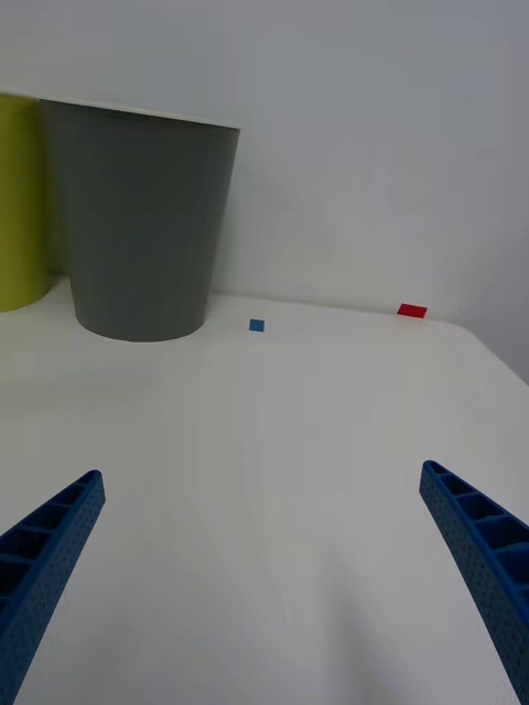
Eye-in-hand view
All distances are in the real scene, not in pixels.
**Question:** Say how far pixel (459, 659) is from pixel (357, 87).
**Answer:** Measured in 3D, the distance from pixel (459, 659) to pixel (357, 87) is 58.6 centimetres.

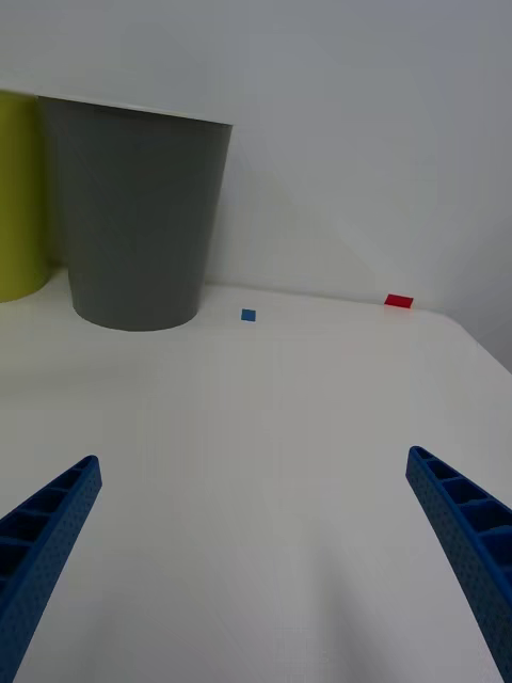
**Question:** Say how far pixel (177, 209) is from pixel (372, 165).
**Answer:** Measured in 3D, the distance from pixel (177, 209) to pixel (372, 165) is 31.3 centimetres.

